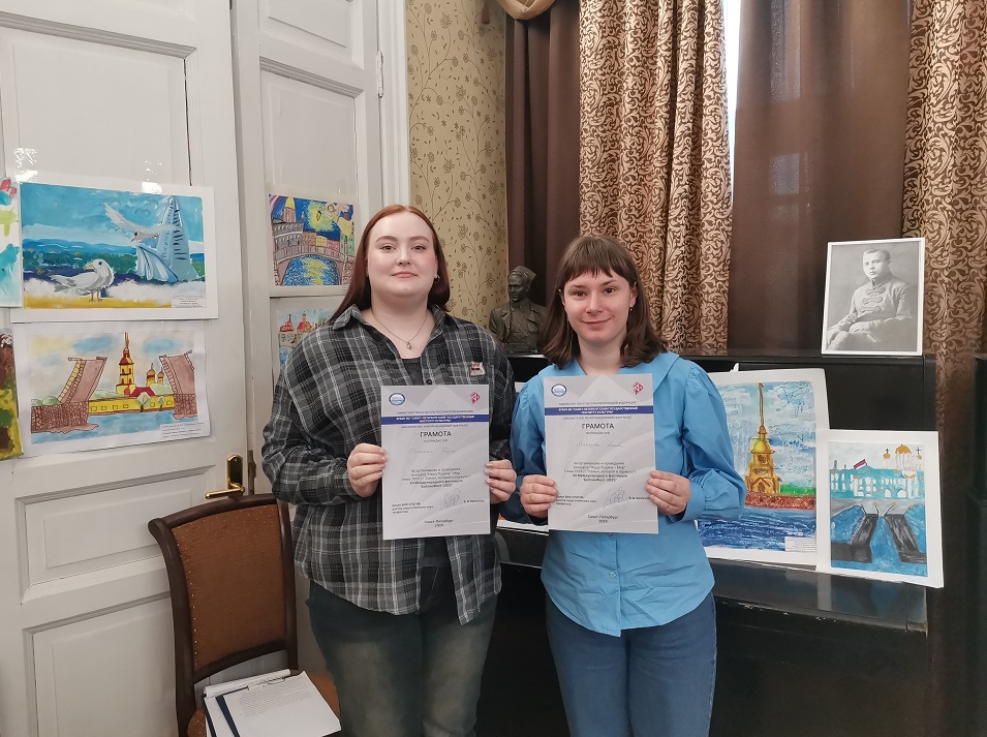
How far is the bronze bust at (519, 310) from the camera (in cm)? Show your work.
Edge pixels: (524, 266), (510, 352)
Actual size ≈ 27.2 cm
Apparent size = √((524 − 510)² + (352 − 266)²) = 87 px
Focal length ≈ 740 px
Depth = focal length × actual size / apparent size = 740 × 27.2 / 87 = 231.4 cm
